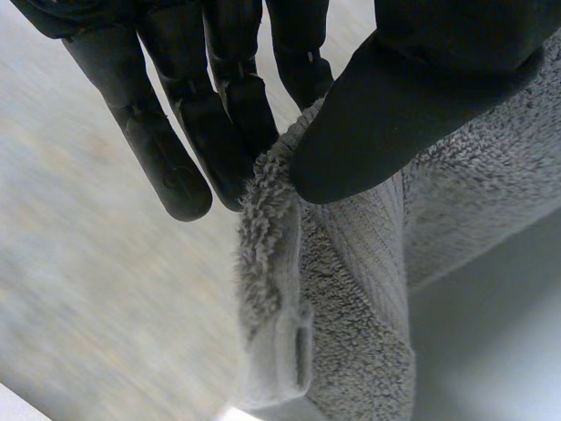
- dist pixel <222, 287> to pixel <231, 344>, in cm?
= 9.1
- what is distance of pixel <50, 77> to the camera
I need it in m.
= 0.524
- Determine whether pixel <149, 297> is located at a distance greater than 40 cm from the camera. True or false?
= true
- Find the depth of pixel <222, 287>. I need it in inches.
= 22.0
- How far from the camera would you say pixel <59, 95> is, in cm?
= 52.5
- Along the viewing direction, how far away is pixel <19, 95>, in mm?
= 512
